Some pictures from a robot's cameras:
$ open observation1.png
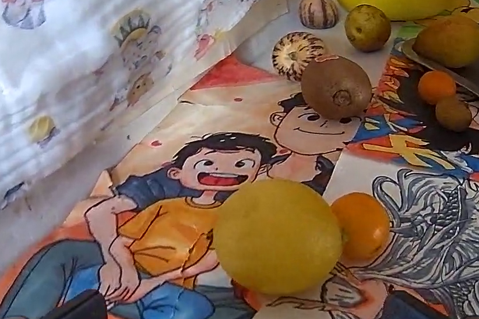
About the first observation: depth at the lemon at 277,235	19 cm
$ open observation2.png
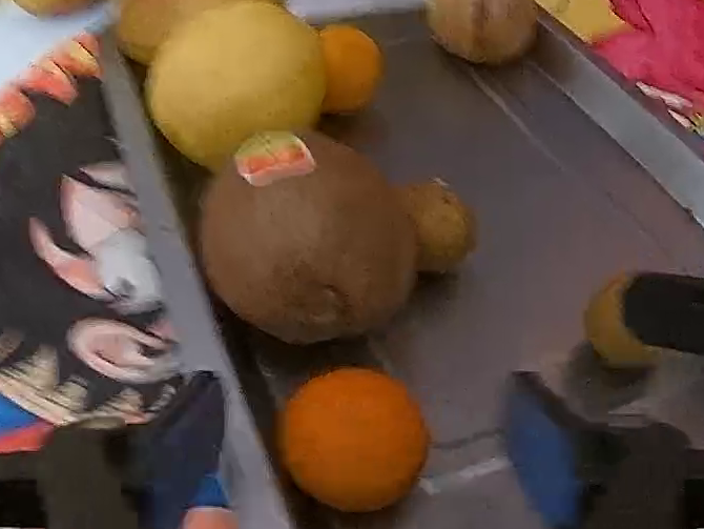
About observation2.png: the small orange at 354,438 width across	3 cm
